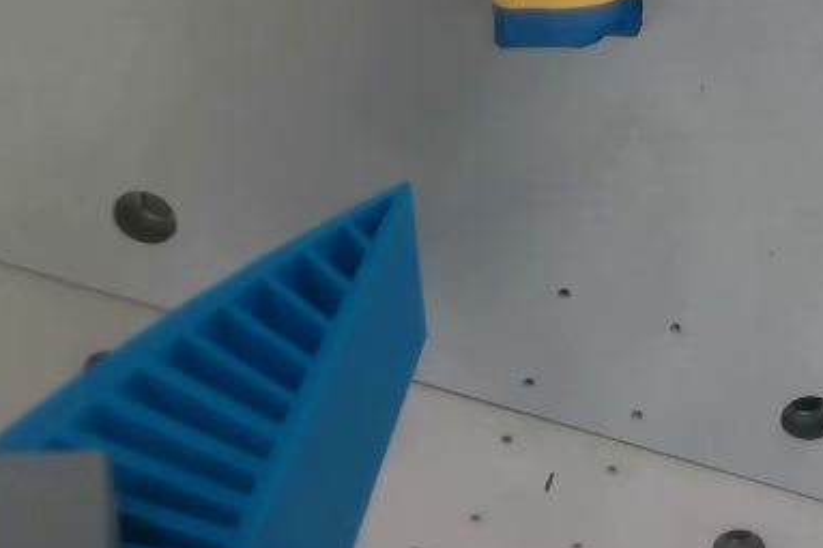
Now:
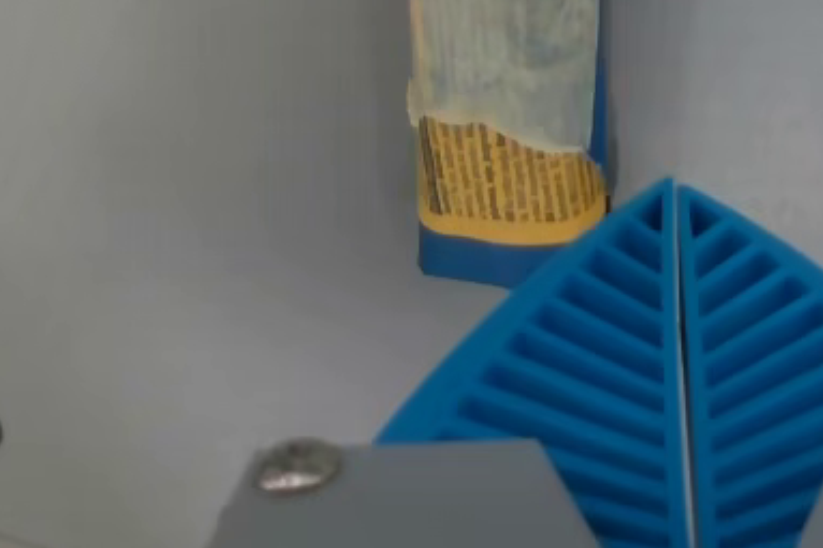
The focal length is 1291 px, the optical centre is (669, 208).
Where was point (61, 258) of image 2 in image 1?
[222, 66]
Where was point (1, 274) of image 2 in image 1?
[177, 83]
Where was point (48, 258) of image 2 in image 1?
[213, 67]
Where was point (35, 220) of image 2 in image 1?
[202, 35]
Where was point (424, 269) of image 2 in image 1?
[499, 43]
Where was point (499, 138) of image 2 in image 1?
out of view
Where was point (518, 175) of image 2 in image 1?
out of view
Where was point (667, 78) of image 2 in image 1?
out of view
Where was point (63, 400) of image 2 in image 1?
[229, 188]
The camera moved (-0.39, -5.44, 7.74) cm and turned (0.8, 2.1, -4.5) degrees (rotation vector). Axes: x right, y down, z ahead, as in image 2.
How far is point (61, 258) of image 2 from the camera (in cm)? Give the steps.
Same point in image 1: (222, 66)
Lens distortion: small
With the camera's turn undone = (222, 66) rotated by (-0.8, -2.1, 4.5) degrees = (181, 46)
Parallax in y = 46 - 258 = -212 px
Pixels from centre = 46 - 208 = -162 px
Depth = (focal length · move down - pixels from centre · move ahead) / parallax = (1291 · (-5.44) - (-162) · 7.74) / (-212) = (-7023.04 - (-1253.88)) / (-212) = -5769.16 / (-212) = 27.2 cm
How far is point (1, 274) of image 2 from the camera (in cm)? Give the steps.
Same point in image 1: (177, 83)
Lens distortion: too large to triangulate
Depth by eye ≈ 27.8 cm
